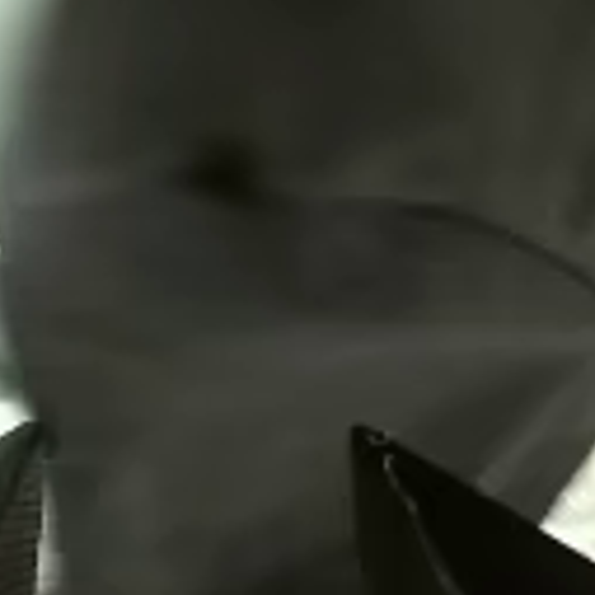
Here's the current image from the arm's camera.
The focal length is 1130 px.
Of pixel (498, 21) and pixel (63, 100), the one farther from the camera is pixel (498, 21).
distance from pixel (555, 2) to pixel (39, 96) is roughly 85 mm
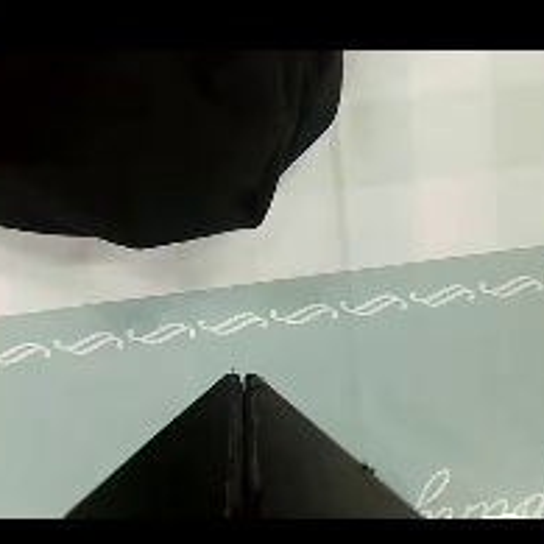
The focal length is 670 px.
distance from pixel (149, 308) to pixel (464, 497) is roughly 192 mm
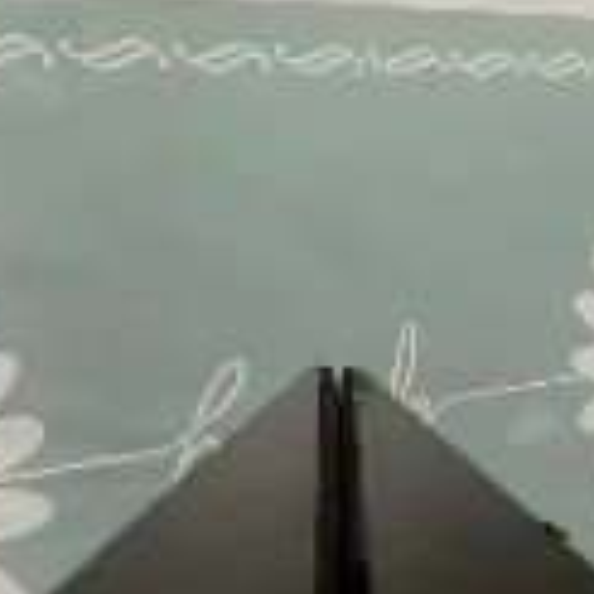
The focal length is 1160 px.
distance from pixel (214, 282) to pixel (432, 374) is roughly 83 mm
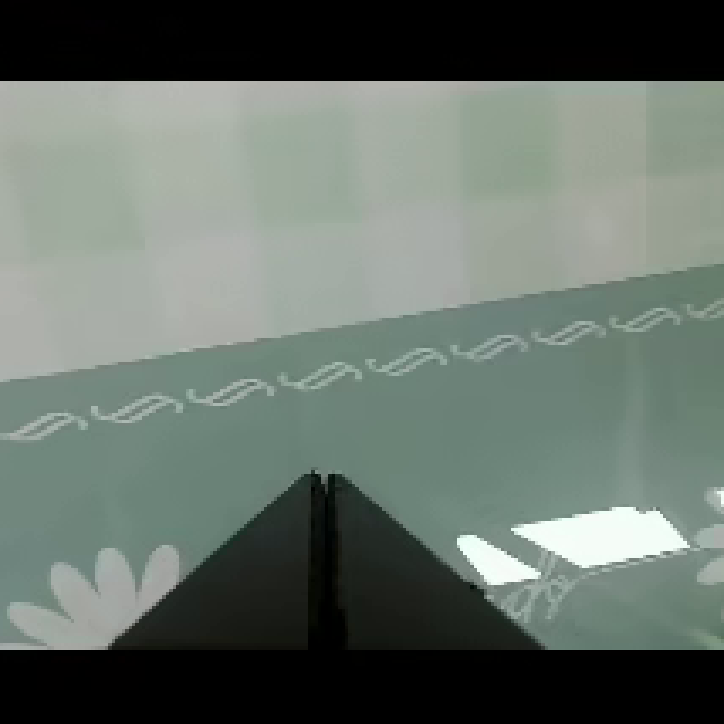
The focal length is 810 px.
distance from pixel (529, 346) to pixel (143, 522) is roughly 170 mm
